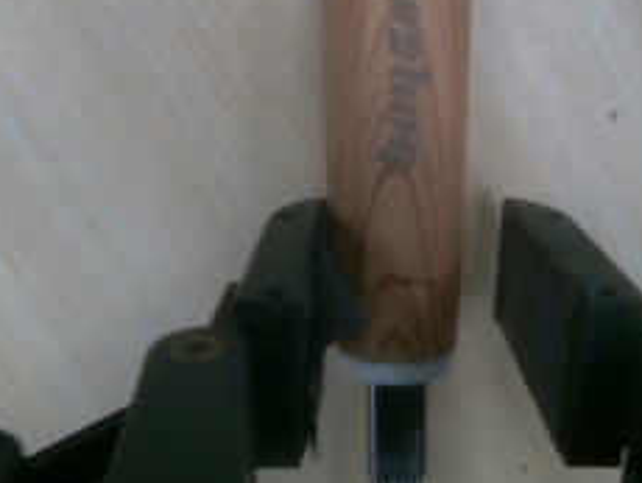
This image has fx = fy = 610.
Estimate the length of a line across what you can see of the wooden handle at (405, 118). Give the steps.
Actual size ≈ 2.0 cm
Edge pixels: (327, 118), (464, 118)
Apparent size = 464 - 327 = 137 px
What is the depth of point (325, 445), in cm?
13.0
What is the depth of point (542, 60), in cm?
10.9
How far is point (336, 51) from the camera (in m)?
0.087
